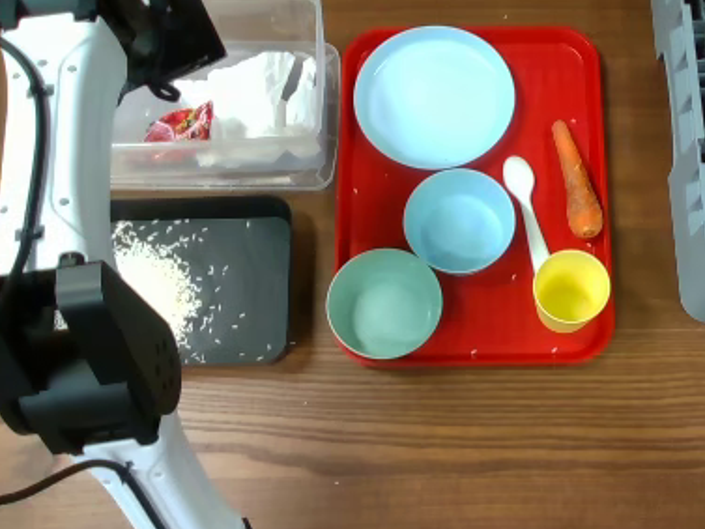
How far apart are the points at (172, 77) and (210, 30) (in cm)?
5.4
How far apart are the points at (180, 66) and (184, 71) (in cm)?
0.7
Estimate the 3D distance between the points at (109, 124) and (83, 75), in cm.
3.7
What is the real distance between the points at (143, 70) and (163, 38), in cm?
3.1
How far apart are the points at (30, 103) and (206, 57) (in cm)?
24.5
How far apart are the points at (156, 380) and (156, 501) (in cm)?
12.1
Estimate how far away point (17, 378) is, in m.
0.484
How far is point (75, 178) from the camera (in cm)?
49.2
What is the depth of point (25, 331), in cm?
52.3
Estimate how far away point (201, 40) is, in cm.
73.4
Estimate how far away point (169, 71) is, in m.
0.733
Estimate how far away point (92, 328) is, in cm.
46.7
